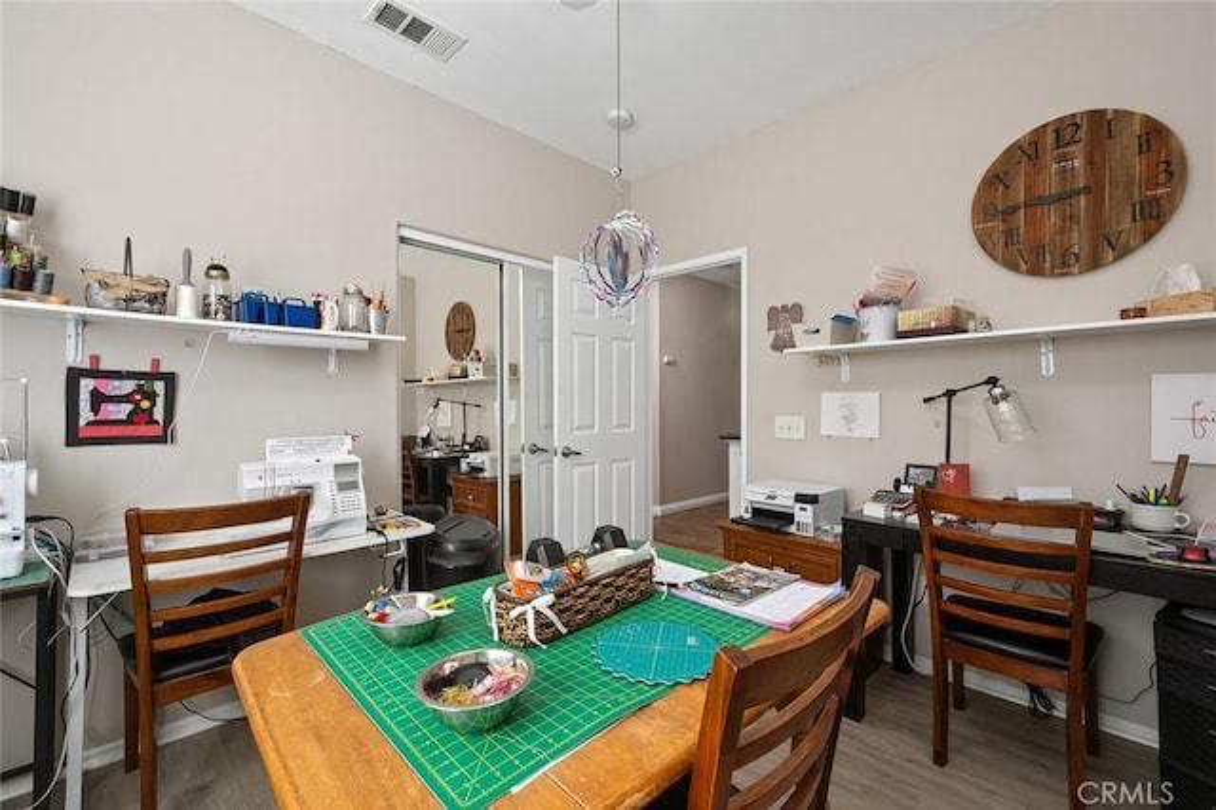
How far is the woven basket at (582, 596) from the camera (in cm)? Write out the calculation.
Opposite edges: (491, 620), (655, 590)
Real size ≈ 35.3 cm
Size in pixels = √((655 - 491)² + (620 - 590)²) = 167 px
Focal length ≈ 540 px
Depth = focal length × real size / size in pixels = 540 × 35.3 / 167 = 114.1 cm
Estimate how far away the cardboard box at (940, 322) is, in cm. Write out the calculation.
Opposite edges: (896, 323), (975, 317)
Real size ≈ 33.3 cm
Size in pixels = √((975 - 896)² + (323 - 317)²) = 79 px
Depth = focal length × real size / size in pixels = 540 × 33.3 / 79 = 227.6 cm
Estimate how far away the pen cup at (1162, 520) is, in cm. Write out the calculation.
Opposite edges: (1127, 515), (1191, 520)
Real size ≈ 22.3 cm
Size in pixels = √((1191 - 1127)² + (520 - 515)²) = 64 px
Depth = focal length × real size / size in pixels = 540 × 22.3 / 64 = 188.2 cm
